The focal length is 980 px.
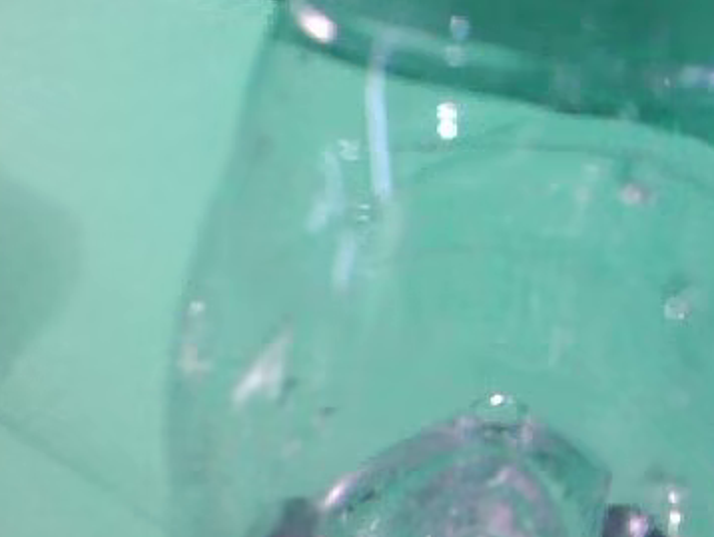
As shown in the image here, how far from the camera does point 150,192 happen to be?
1.357 feet

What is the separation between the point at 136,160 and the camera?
17.30 inches

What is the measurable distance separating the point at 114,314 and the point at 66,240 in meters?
0.056

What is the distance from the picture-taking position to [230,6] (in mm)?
627

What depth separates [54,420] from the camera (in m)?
0.293

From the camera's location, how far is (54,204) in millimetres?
406

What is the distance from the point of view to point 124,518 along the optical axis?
259 millimetres

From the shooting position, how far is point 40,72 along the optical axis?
1.738ft

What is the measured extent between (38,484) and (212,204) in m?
0.158

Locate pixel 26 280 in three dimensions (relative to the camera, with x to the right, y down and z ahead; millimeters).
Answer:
(-114, 4, 358)

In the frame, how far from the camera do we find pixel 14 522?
25.9cm

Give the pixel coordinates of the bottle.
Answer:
[515, 392]

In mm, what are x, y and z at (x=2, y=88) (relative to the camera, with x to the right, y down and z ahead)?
(-174, -89, 511)
